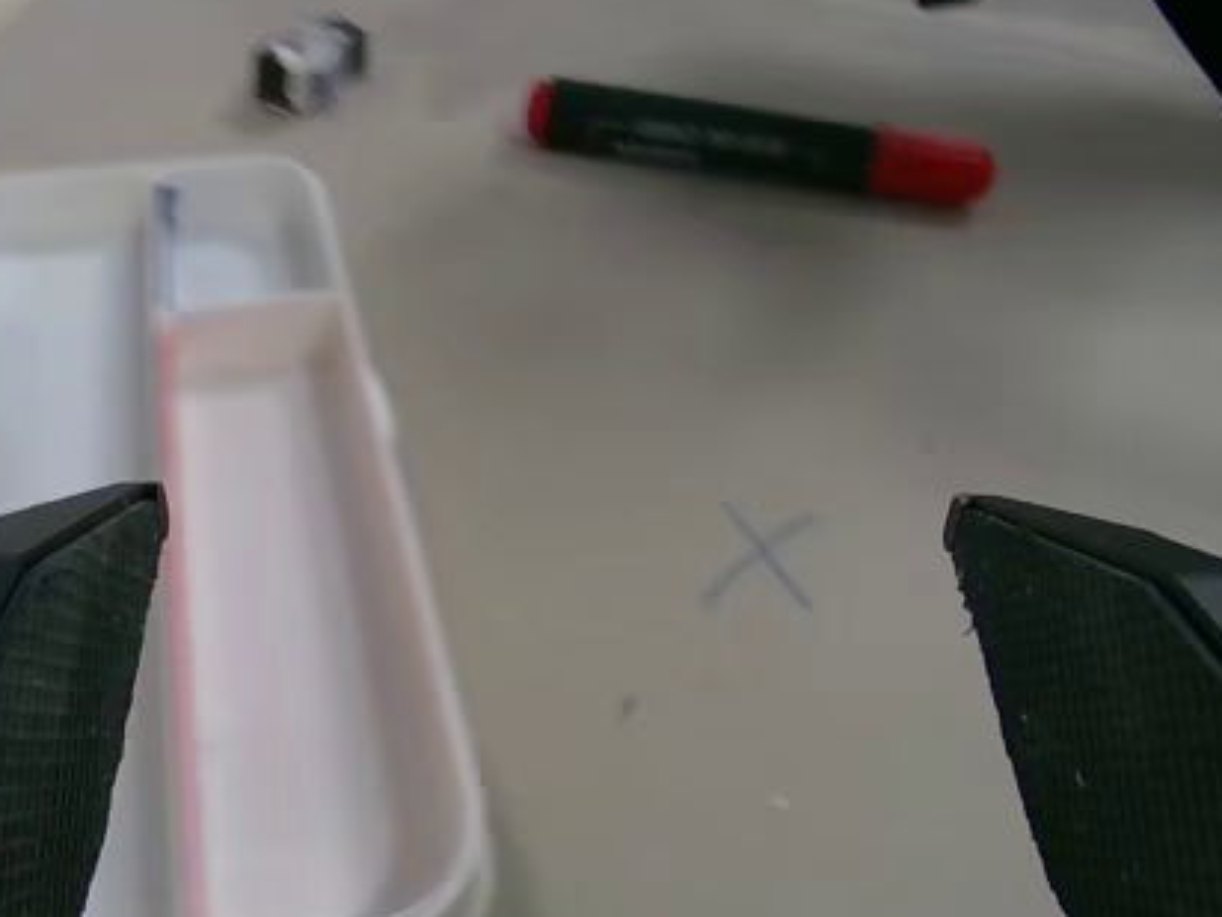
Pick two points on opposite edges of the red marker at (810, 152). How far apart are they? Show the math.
Physical size: about 12.4 cm
Edge pixels: (526, 109), (993, 180)
Size in the image = sqrt((993 - 526)^2 + (180 - 109)^2) = 472 px
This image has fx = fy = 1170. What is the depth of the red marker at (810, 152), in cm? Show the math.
Distance = focal length * physical size / size in the image = 1170 * 12.4 / 472 = 30.7 cm
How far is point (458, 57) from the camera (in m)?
0.352
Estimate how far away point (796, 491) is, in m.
0.231
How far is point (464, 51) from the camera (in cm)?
35.5
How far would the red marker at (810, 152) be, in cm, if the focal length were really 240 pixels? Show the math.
Distance = focal length * physical size / size in the image = 240 * 12.4 / 472 = 6.3 cm
